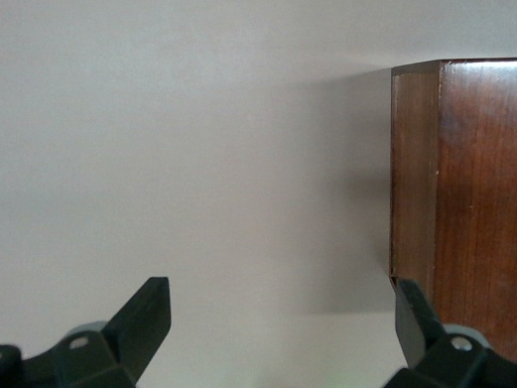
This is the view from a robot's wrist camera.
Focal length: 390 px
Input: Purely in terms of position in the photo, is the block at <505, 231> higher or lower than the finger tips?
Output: higher
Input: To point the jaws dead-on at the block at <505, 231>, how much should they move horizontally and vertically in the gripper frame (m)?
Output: right by 0.222, down by 0.042
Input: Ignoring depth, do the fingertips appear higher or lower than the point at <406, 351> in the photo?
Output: higher
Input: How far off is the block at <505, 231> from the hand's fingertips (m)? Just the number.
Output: 0.330
